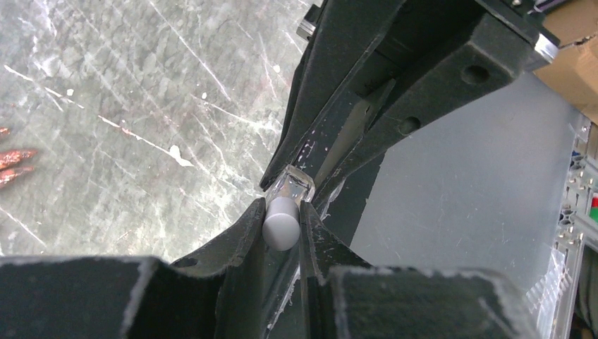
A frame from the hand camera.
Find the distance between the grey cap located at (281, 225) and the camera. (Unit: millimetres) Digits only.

118

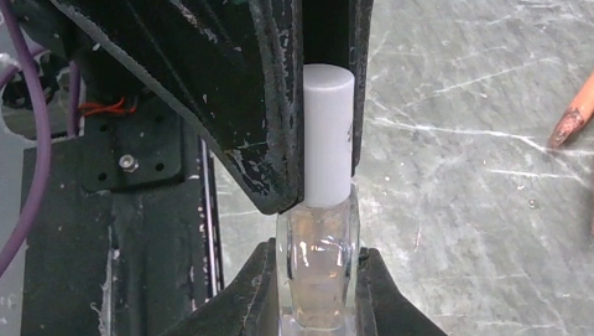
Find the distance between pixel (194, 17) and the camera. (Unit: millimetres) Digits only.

113

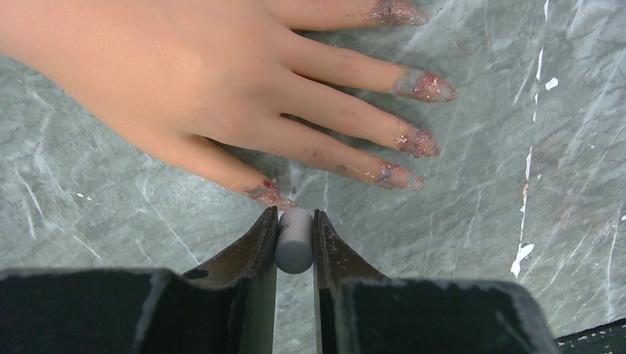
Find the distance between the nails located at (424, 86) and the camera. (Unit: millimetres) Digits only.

146

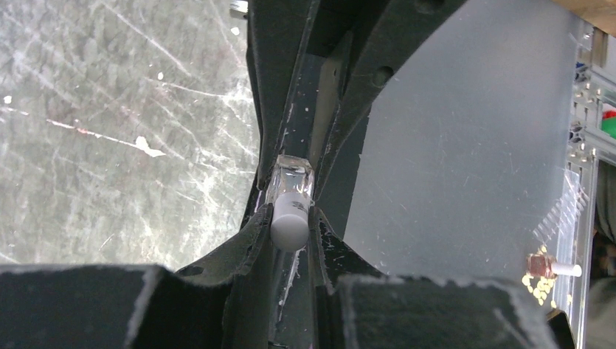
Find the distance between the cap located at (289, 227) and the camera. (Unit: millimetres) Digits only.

119

